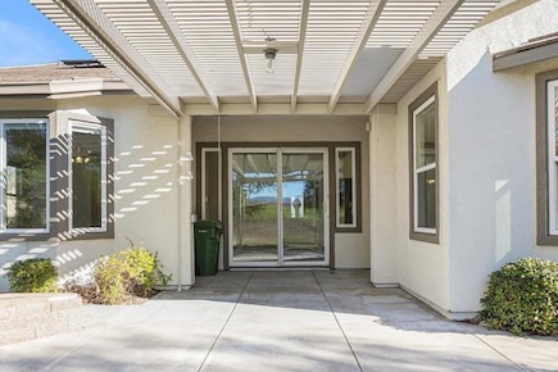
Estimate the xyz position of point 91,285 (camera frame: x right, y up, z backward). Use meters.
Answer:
(-3.03, -1.61, -7.51)

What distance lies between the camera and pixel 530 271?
552 cm

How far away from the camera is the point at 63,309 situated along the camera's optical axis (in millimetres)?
5507

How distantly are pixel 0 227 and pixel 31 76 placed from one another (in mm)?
3201

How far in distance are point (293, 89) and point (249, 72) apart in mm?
1023

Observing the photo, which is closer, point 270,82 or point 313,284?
point 270,82

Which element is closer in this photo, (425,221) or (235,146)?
(425,221)

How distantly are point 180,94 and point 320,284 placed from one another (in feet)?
13.9

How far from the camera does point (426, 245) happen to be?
7033 millimetres

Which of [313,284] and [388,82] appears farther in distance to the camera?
[313,284]

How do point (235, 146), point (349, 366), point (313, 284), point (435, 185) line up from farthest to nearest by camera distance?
point (235, 146) > point (313, 284) > point (435, 185) > point (349, 366)

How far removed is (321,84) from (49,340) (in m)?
5.09

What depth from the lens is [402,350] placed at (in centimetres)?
476

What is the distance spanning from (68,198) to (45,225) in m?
0.58

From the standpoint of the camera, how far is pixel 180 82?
23.3ft

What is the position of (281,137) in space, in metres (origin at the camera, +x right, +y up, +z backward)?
(0.05, 1.08, -10.95)

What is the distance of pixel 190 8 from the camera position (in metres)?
4.75

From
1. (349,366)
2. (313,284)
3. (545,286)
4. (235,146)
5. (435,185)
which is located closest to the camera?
(349,366)

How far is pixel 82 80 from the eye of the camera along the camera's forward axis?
25.1 ft

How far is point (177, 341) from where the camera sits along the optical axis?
506cm

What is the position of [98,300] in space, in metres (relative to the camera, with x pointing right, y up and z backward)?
(-2.81, -1.78, -7.19)

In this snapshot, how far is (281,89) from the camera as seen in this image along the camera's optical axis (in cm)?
764

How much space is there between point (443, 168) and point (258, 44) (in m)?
2.86
